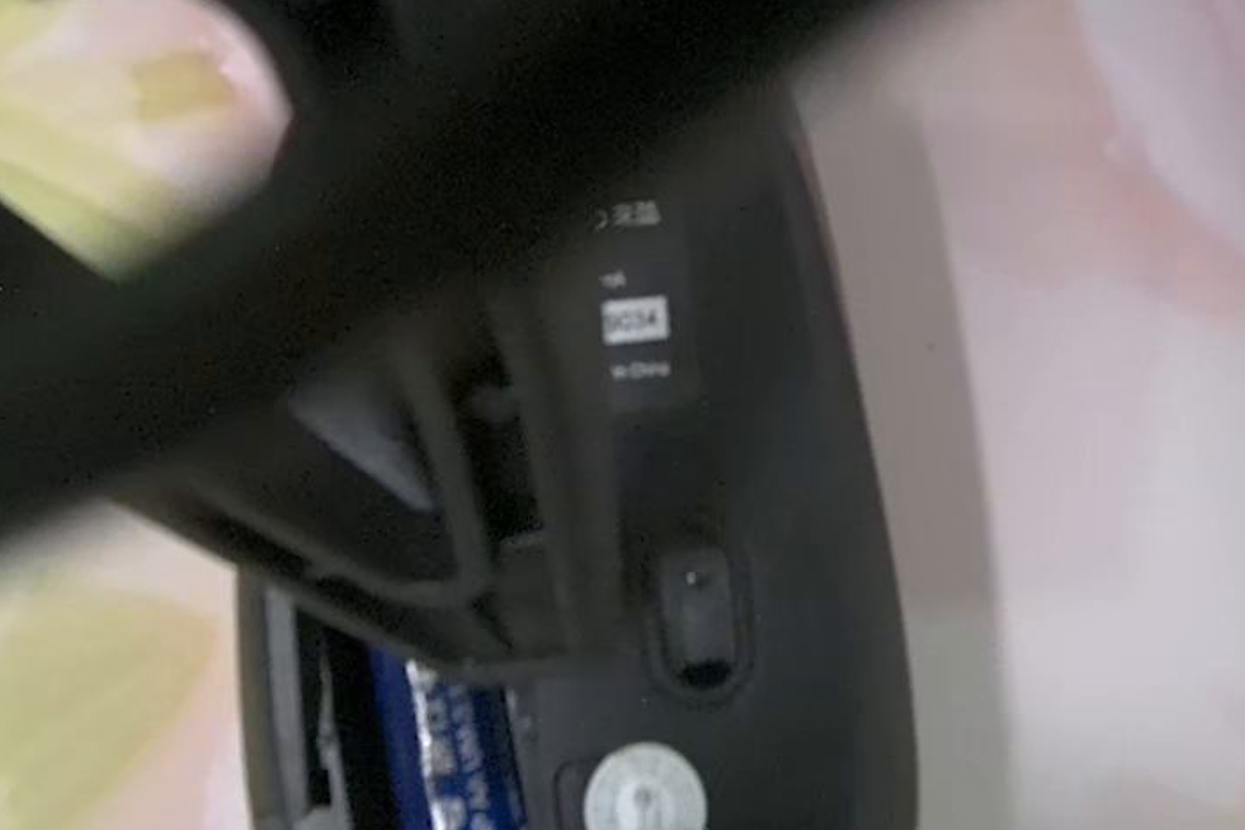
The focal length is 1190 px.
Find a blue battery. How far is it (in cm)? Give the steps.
Position in the image: (449, 740)
Endpoints: (398, 824), (523, 804)
Apparent span = √((523 − 398)² + (824 − 804)²) = 127 px
Physical span ≈ 1.1 cm
Distance = focal length × physical span ÷ apparent span = 1190 × 1.1 ÷ 127 = 10.3 cm
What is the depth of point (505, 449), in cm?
7.3
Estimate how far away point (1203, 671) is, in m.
0.126
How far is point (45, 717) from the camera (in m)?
0.138
